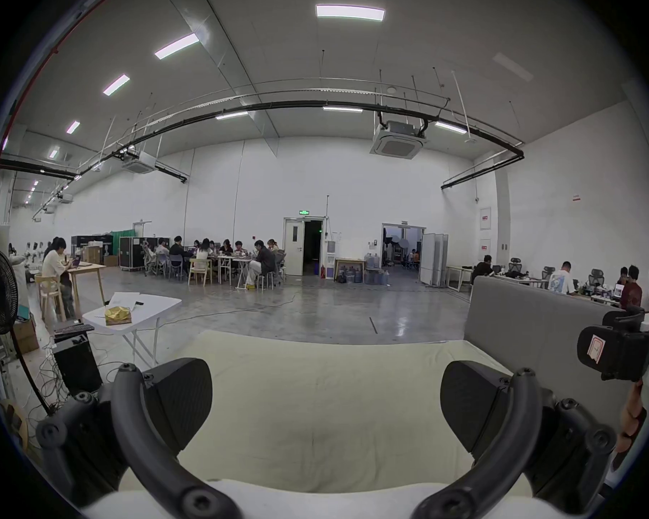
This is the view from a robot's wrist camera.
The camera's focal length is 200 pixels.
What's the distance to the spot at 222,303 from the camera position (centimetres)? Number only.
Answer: 350.5
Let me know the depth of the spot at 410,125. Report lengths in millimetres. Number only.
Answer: 3195
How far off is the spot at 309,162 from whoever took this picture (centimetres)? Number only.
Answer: 697.6
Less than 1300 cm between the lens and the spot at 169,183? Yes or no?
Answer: Yes
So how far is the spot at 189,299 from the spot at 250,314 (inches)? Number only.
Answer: 59.8
